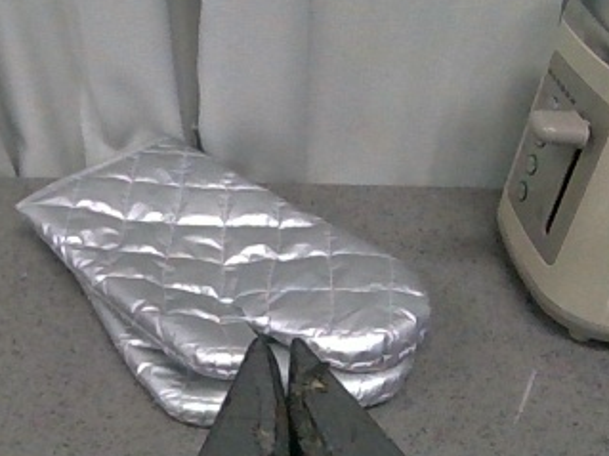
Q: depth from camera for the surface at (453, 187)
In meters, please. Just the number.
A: 0.667
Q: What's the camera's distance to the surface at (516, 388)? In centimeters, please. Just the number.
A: 48.4
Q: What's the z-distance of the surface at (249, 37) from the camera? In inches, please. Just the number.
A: 21.3
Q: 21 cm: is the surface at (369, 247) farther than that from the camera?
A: yes
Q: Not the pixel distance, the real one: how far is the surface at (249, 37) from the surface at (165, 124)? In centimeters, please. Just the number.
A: 10.3
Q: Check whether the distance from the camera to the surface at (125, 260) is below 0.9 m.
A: yes
